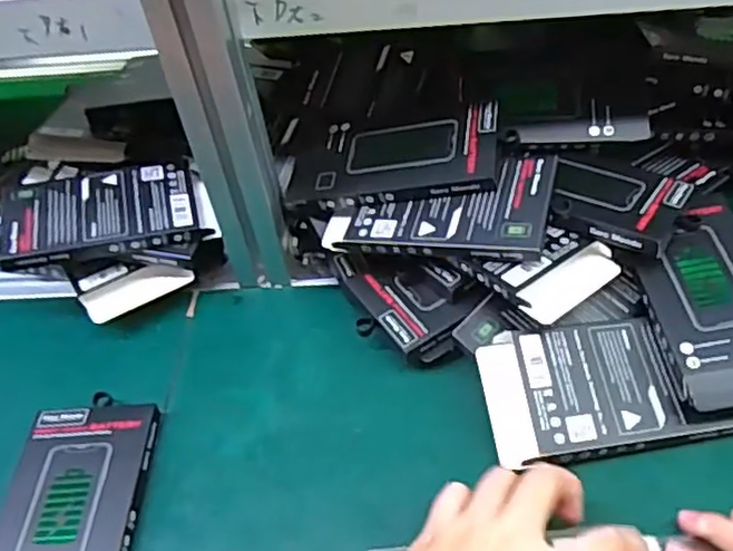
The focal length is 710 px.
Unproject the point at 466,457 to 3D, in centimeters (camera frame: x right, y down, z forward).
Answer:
(6.1, 11.0, 42.9)

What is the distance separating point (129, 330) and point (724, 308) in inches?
15.78

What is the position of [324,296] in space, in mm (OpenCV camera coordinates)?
(-31, 15, 533)

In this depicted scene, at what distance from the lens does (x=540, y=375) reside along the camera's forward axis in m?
0.424

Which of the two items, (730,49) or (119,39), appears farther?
(730,49)

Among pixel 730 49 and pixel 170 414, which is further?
pixel 730 49

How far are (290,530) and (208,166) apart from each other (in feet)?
0.752

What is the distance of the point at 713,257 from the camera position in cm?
44.8

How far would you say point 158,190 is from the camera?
20.97 inches

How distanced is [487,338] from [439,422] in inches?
2.39

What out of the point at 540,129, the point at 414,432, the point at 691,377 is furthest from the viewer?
the point at 540,129

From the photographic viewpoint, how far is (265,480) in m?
0.431

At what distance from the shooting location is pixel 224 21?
40.2 cm

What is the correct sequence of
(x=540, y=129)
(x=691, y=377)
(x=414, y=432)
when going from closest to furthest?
(x=691, y=377), (x=414, y=432), (x=540, y=129)

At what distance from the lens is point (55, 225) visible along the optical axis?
1.657ft

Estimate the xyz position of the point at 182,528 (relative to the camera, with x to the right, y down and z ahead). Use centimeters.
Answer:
(-10.5, 14.5, 41.4)

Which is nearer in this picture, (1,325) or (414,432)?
(414,432)

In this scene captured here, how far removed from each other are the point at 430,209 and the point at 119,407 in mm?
241

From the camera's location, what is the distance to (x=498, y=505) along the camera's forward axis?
0.358 meters

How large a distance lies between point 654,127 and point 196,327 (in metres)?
0.371

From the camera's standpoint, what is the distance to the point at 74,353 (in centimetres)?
51.1

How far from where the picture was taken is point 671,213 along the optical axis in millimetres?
447
